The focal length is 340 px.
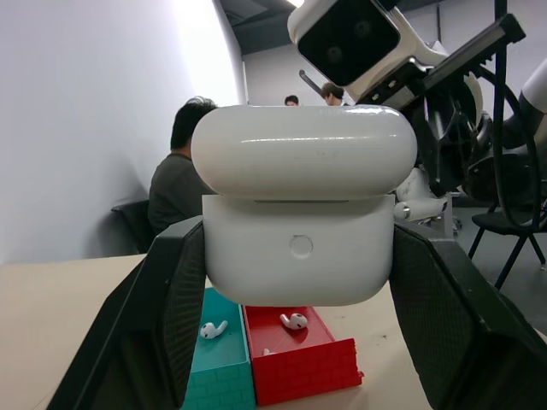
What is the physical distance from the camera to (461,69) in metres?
0.153

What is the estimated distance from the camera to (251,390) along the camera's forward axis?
23.1 centimetres

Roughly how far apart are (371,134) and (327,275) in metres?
0.035

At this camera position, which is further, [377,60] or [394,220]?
[377,60]

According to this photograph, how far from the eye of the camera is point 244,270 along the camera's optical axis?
86 mm

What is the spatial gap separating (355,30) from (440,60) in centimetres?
5.2

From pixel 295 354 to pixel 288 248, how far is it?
16.5cm

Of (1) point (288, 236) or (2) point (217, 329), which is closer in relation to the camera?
(1) point (288, 236)

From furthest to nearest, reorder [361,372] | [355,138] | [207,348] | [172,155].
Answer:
[172,155], [207,348], [361,372], [355,138]

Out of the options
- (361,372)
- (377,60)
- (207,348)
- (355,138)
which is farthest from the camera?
(207,348)

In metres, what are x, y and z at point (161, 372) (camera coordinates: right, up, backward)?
(-0.021, -0.031, -0.062)

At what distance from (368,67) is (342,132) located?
12.2 cm

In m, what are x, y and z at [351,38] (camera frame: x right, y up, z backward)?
(0.040, 0.086, -0.171)

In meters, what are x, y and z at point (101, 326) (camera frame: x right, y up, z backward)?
(-0.031, -0.022, -0.060)

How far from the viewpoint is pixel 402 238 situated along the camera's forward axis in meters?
0.085

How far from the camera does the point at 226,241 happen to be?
0.086m

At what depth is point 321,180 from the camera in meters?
0.076

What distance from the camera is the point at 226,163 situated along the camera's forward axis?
0.250ft

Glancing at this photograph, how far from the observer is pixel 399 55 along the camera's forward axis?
176 millimetres

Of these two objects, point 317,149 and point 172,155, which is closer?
point 317,149

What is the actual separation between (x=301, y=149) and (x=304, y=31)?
0.401 feet

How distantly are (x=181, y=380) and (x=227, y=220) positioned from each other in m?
0.037

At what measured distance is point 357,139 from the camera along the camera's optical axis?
7.4 centimetres
